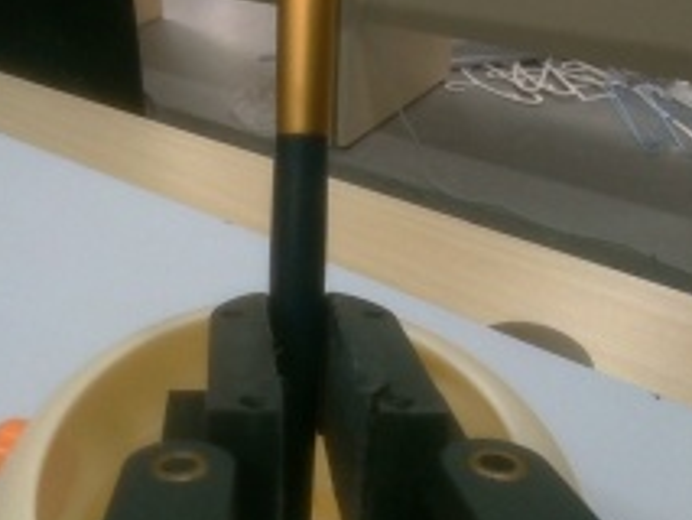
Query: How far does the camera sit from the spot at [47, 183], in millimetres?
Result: ~386 millimetres
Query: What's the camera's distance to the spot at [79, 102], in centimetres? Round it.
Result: ~53 centimetres
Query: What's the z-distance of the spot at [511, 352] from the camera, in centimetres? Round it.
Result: ~29 centimetres
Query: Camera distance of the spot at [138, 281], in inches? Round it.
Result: ~12 inches
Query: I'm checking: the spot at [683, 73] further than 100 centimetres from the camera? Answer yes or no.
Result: yes
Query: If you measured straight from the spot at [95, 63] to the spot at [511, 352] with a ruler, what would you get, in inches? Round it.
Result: ~48 inches
